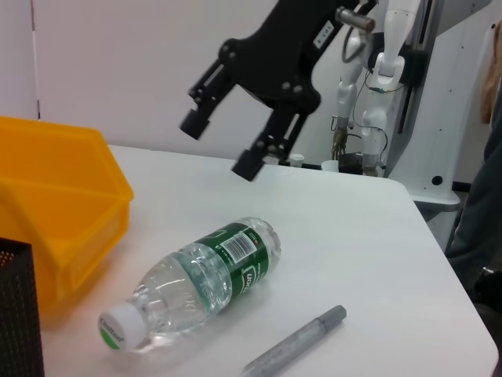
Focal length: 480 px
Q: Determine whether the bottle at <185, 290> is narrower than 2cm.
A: no
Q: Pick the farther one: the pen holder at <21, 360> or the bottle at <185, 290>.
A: the bottle
